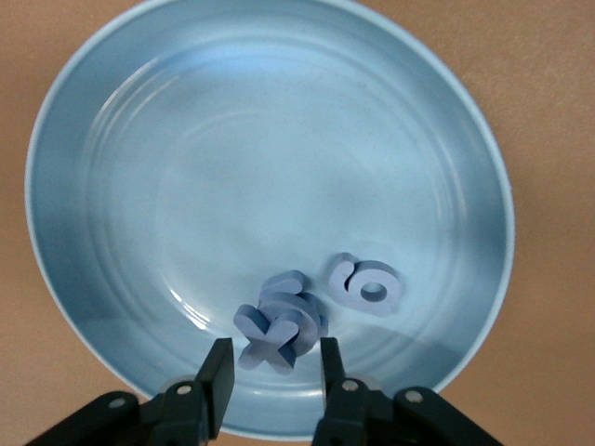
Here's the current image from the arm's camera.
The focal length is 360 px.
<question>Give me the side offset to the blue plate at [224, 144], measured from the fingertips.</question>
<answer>left by 0.021 m</answer>
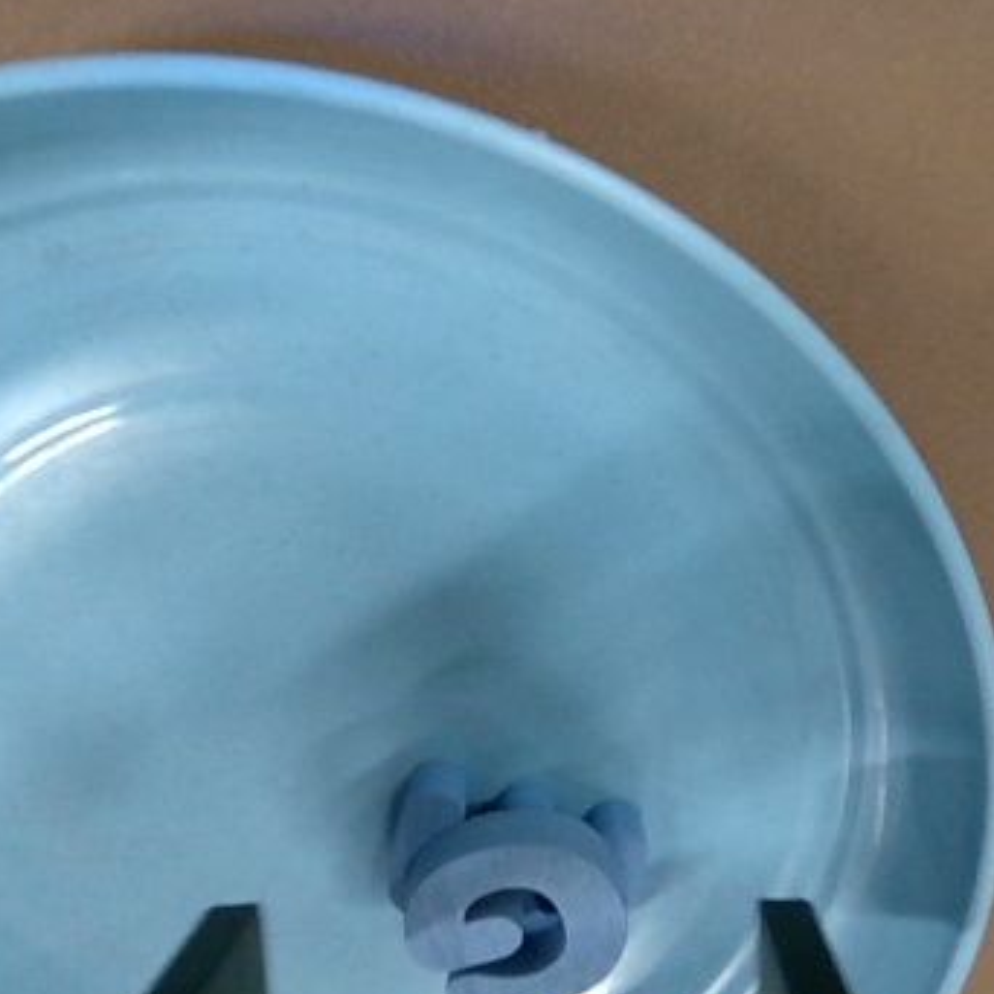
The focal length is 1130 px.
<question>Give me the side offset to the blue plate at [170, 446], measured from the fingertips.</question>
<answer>left by 0.044 m</answer>
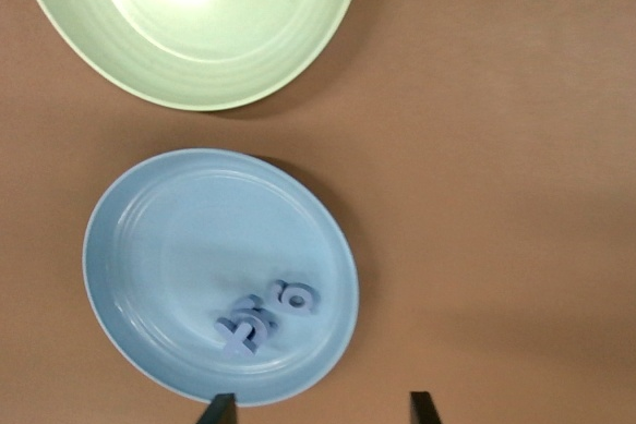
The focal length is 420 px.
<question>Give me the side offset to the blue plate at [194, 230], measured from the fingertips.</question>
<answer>left by 0.101 m</answer>
